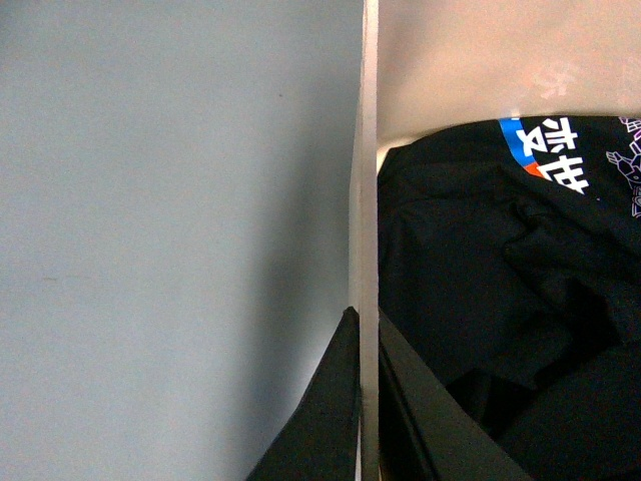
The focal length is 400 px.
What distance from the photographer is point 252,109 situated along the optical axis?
0.48 metres

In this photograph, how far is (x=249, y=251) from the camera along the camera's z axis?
0.45 m

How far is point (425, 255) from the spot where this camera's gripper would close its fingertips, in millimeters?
173

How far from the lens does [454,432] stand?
6.3 centimetres

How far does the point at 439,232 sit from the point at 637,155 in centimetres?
13.9

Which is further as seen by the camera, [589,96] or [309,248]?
[309,248]

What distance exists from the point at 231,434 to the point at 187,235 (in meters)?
0.22

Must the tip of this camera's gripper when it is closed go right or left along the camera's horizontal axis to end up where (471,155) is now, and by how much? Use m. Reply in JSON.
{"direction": "right", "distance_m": 0.093}

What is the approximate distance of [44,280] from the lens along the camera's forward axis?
17.35 inches

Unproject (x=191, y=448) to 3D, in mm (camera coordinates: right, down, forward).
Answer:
(-131, 207, 407)

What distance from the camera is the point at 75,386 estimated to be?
0.42 meters

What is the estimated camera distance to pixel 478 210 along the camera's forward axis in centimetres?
27.0

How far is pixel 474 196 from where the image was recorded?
272mm

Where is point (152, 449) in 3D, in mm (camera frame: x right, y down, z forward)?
(-172, 208, 406)

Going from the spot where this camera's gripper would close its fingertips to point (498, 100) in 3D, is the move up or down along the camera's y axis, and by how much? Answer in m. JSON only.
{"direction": "up", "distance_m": 0.110}

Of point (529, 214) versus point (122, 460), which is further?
point (122, 460)

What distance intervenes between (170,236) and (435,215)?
307 mm

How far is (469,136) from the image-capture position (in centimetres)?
27.3

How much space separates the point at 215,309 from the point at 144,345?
8.4 centimetres

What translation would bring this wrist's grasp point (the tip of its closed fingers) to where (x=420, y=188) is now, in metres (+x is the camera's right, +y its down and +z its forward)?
(0.057, -0.057, 0.167)

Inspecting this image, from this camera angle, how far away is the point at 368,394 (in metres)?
0.08

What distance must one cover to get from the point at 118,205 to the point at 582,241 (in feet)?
1.48

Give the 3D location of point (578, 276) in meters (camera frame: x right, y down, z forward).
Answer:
(0.164, 0.019, 0.251)

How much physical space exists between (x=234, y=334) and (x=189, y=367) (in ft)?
0.19
